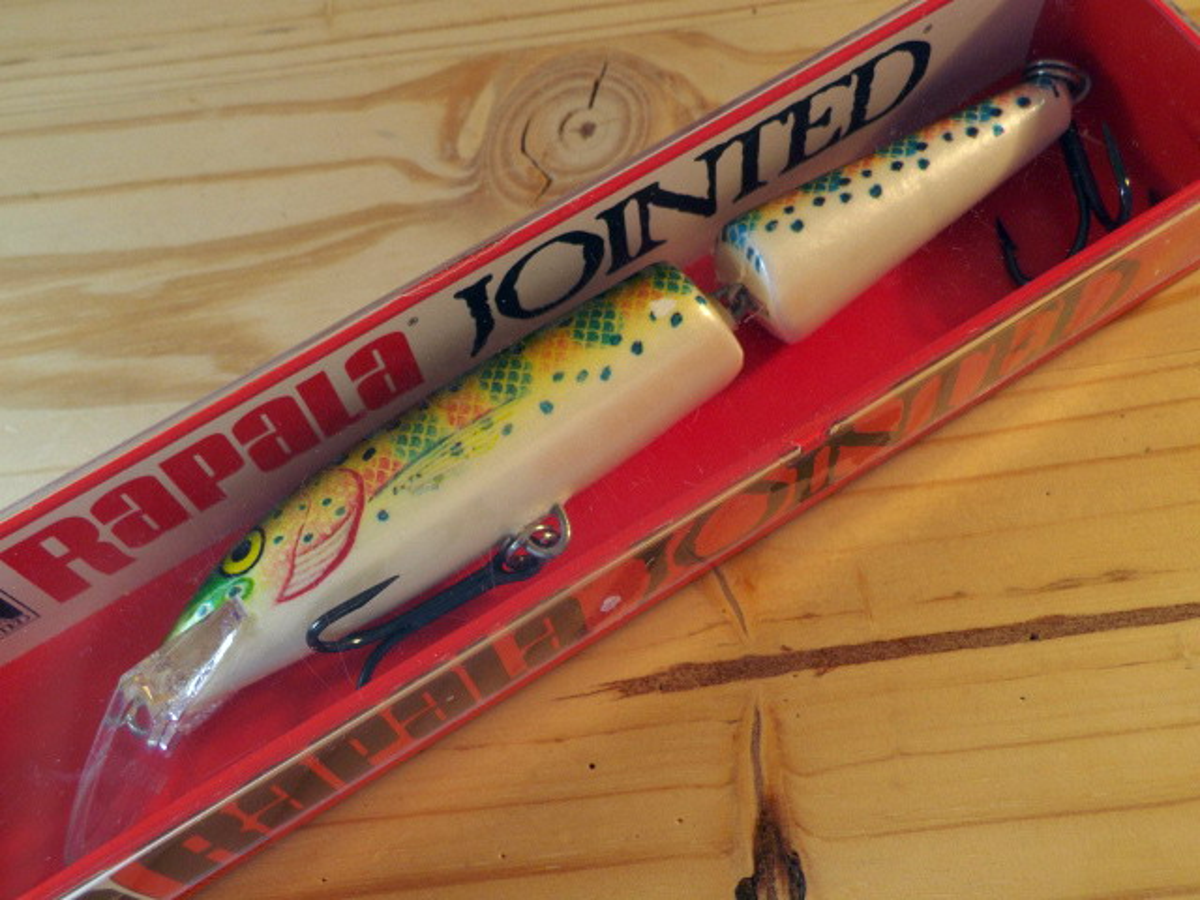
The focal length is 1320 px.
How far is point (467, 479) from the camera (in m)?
0.140
